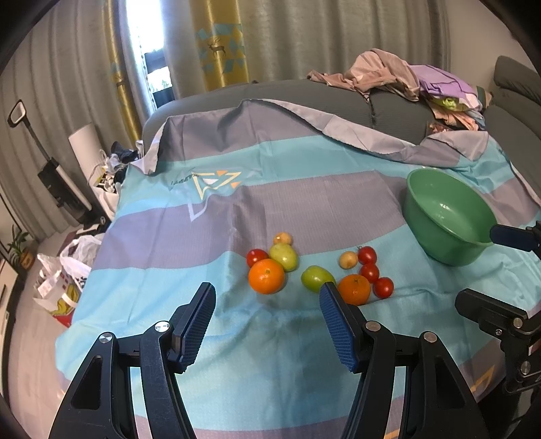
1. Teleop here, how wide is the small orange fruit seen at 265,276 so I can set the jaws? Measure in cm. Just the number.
5
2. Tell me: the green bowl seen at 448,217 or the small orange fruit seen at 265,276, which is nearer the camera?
small orange fruit
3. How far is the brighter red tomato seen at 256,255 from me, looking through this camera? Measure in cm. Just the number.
29
